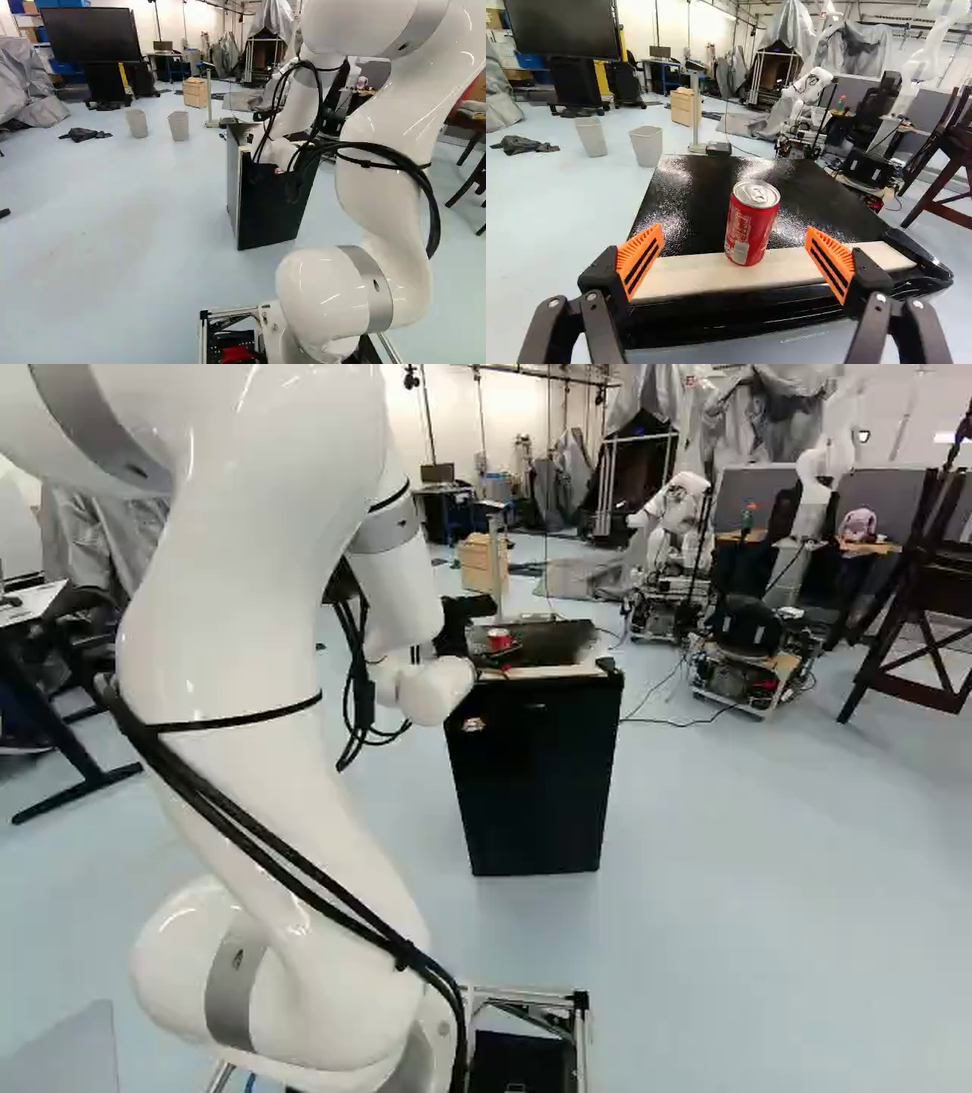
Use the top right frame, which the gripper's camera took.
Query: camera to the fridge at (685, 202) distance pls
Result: 0.35 metres, roughly.
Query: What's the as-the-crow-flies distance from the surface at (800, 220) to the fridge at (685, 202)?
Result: roughly 0.22 metres
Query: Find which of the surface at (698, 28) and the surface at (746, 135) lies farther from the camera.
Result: The surface at (698, 28), I'd say.
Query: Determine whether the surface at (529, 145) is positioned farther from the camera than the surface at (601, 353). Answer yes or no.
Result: yes
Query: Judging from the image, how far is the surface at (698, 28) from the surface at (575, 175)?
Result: The distance is about 6.82 metres.
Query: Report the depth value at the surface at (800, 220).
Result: 0.34 metres.
